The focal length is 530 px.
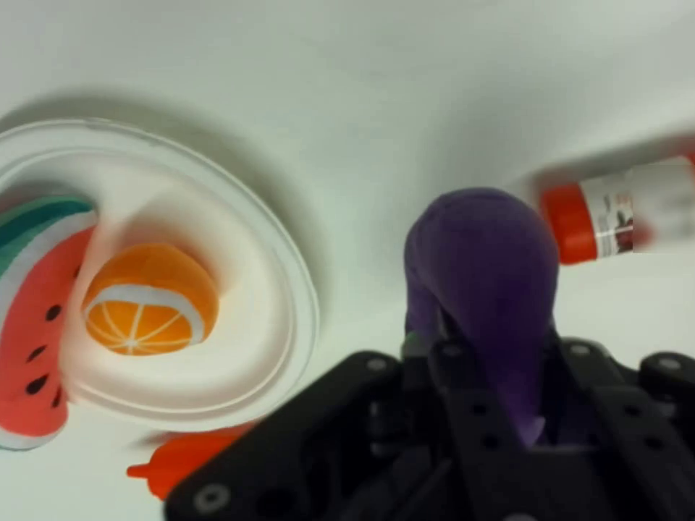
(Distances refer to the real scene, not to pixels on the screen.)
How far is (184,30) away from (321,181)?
7.8cm

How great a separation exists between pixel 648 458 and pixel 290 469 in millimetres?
58

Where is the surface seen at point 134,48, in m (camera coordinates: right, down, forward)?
(-0.083, -0.083, 0.215)

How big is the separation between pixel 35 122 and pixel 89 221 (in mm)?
47

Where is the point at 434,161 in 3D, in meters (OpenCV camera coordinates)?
(0.037, -0.042, 0.222)

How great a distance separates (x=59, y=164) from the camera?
24.3 cm

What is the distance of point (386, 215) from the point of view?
23.9 centimetres

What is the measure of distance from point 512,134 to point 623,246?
0.207ft

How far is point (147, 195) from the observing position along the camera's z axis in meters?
0.25

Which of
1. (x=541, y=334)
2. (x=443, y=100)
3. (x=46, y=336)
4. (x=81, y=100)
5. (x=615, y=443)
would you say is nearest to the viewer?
(x=615, y=443)

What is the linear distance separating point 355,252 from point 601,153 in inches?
4.51

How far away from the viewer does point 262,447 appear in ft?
0.31

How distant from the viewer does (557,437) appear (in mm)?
121

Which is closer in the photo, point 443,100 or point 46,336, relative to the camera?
point 443,100

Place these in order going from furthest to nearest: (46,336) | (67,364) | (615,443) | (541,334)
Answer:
(67,364) > (46,336) > (541,334) > (615,443)

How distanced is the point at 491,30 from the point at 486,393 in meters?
0.14

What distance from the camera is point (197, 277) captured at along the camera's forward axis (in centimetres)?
24.9

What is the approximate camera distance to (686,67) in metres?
0.19

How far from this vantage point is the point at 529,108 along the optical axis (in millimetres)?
205

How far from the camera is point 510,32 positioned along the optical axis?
191 millimetres

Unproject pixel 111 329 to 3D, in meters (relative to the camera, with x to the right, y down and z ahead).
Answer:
(-0.101, 0.030, 0.235)

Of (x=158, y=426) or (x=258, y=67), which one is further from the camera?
(x=158, y=426)

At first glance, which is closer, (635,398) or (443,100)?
(635,398)
